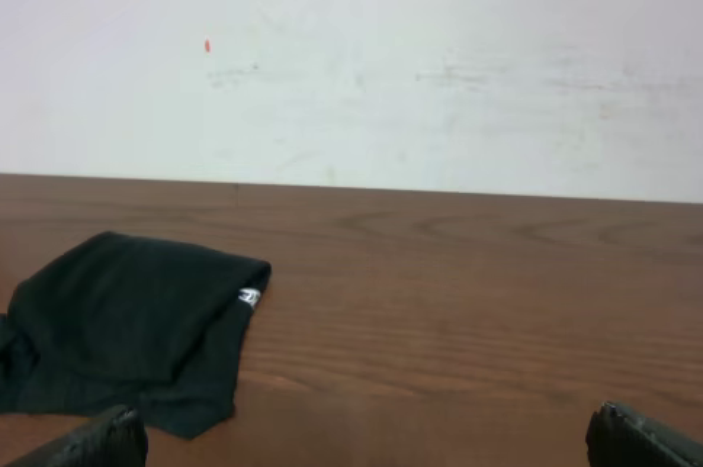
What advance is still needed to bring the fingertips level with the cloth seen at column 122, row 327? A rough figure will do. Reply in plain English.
The approach-axis offset between the TCP and the cloth is 203 mm.
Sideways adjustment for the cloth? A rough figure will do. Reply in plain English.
I need to move sideways to line up with the cloth, and the move is 173 mm left.
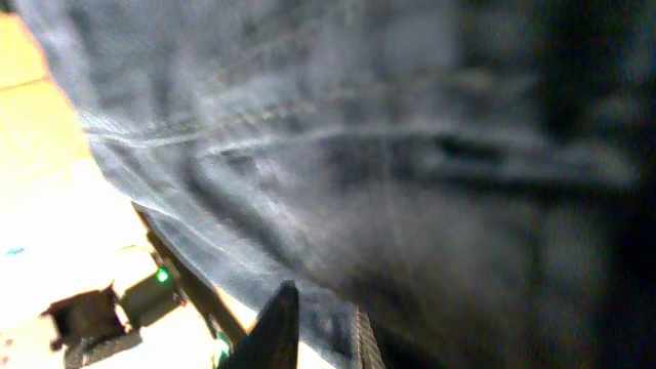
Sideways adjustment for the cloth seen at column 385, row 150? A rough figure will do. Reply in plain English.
I need to move sideways to line up with the cloth, and the move is 13 mm right.
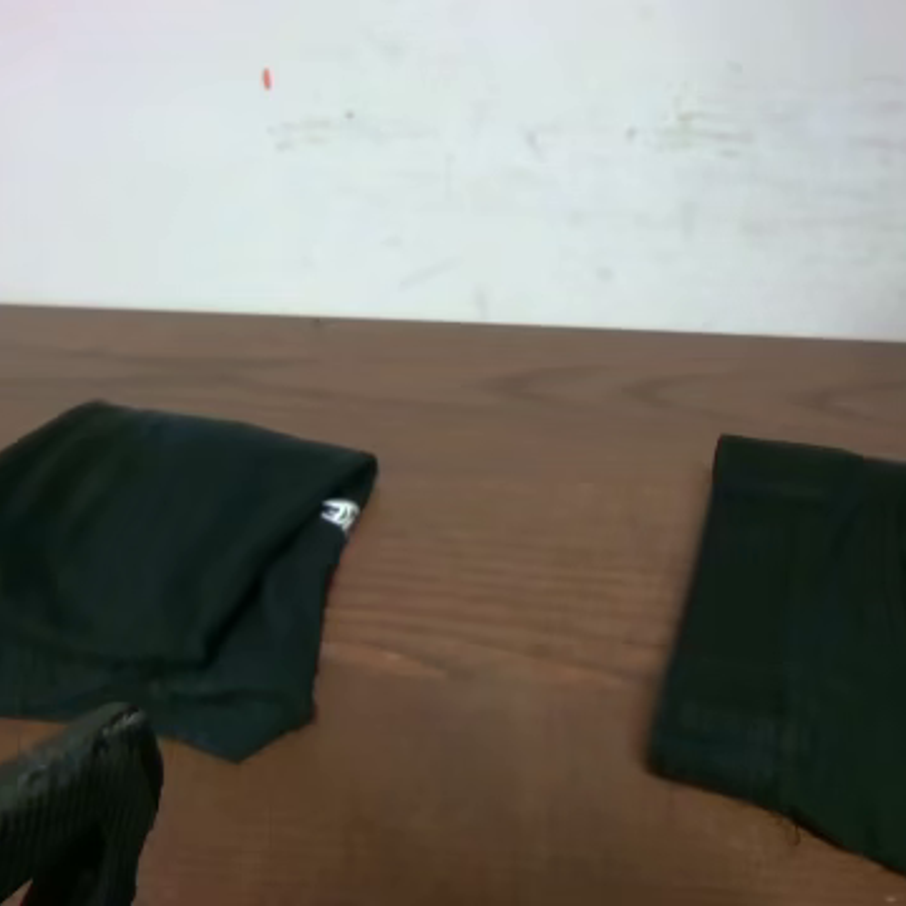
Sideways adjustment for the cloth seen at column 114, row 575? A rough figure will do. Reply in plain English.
I need to move sideways to line up with the cloth seen at column 114, row 575, and the move is 174 mm left.
